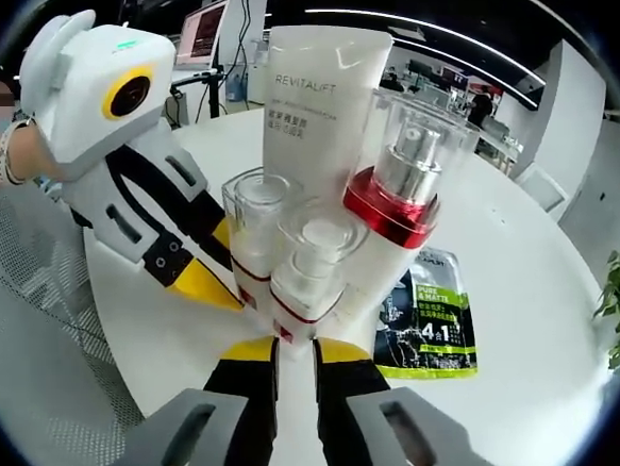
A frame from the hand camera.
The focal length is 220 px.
In terms of distance to the camera, between the point at (365,305) and the green-and-black sachet near (429,318) the larger belongs to the green-and-black sachet near (429,318).
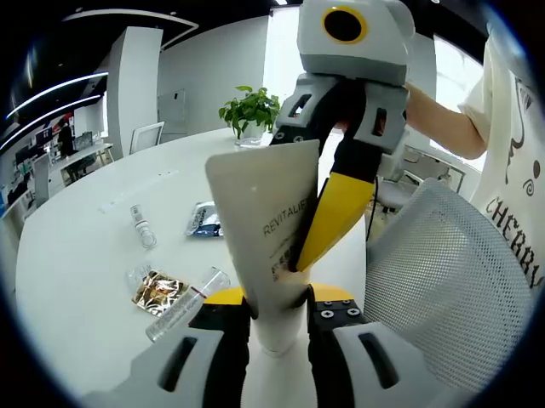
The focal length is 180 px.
In terms of distance to the camera, between the small vial near (140,225) and the gold packet near (158,291) the larger belongs to the small vial.
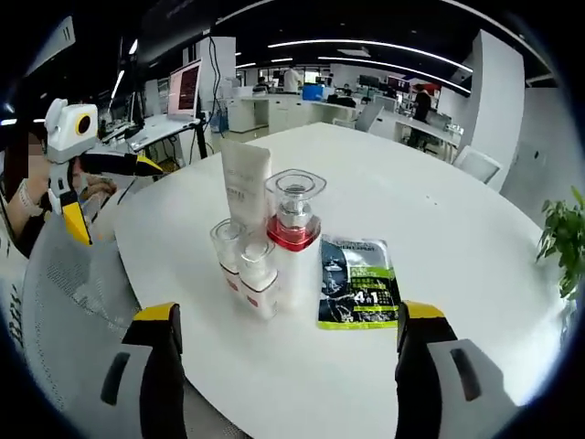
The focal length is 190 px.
In terms of distance to the camera, between the point at (254,116) and the upright bottles near (270,247) the larger belongs to the point at (254,116).
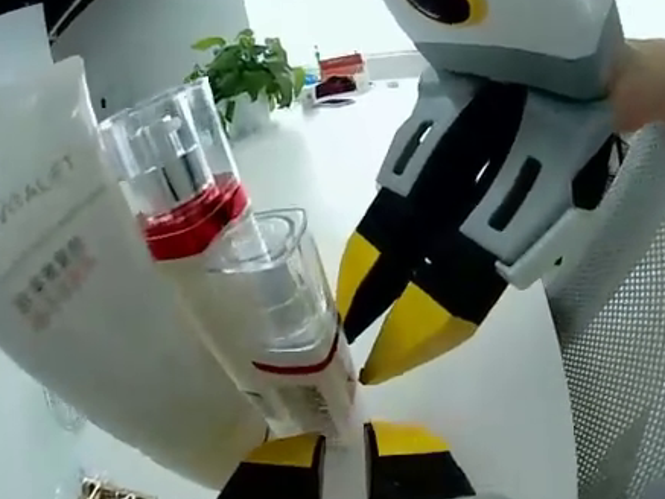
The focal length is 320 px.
In terms of distance to the camera, between the red collar near (194,224) and the potted plant near (247,66) the larger belongs to the potted plant.
